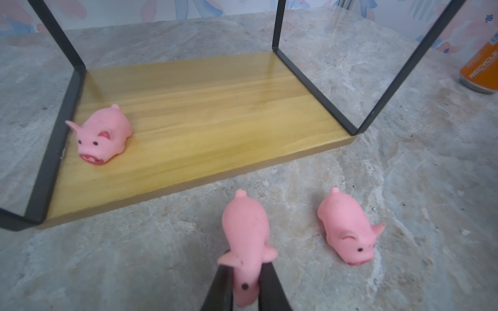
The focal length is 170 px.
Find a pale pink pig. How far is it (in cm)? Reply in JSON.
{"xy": [351, 233], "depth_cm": 11.1}
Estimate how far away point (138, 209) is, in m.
0.14
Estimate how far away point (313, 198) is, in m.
0.16
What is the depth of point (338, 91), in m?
0.26
